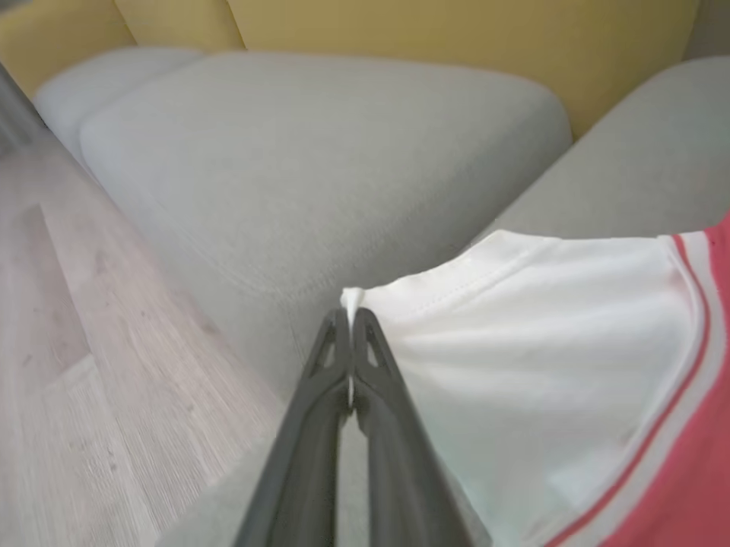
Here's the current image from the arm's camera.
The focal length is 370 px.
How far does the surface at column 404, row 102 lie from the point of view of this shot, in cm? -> 53.6 cm
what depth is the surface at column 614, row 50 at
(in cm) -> 52.6 cm
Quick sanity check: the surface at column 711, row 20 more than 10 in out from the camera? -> yes
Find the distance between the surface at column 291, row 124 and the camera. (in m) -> 0.555 m
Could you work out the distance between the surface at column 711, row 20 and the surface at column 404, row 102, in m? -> 0.525 m
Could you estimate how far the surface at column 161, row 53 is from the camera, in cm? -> 133.9 cm
